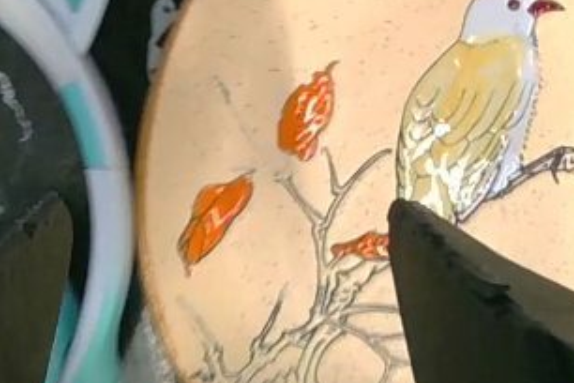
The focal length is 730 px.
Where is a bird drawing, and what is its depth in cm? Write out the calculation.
Pixel: (469, 109)
Edges: (415, 84), (531, 114)
Span in the image = √((531 − 415)² + (114 − 84)²) = 120 px
Physical span ≈ 3.5 cm
Distance from the camera = focal length × physical span ÷ span in the image = 730 × 3.5 ÷ 120 = 21.3 cm
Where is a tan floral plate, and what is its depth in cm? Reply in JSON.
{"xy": [370, 21], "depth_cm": 20.3}
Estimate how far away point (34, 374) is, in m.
0.124
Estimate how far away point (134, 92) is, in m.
0.219
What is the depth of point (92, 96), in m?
0.182
